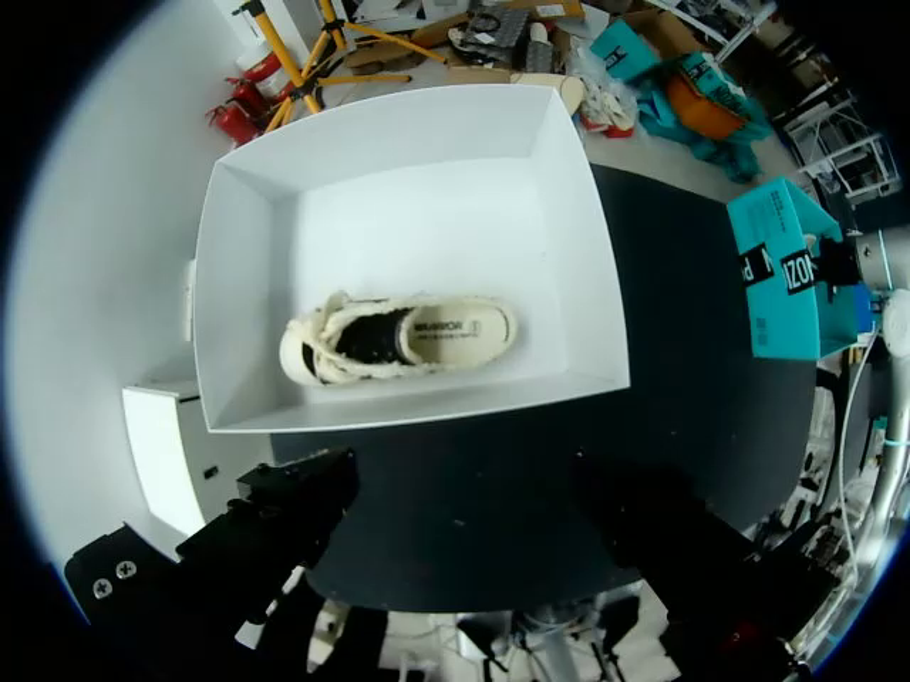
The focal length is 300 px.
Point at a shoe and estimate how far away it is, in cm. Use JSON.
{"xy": [349, 341], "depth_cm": 28.2}
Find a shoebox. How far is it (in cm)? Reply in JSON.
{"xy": [434, 191], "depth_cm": 33.7}
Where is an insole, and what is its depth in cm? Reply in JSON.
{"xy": [457, 333], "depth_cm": 31.4}
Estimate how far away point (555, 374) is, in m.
0.33
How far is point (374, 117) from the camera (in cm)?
22.7
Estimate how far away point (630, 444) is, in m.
0.35
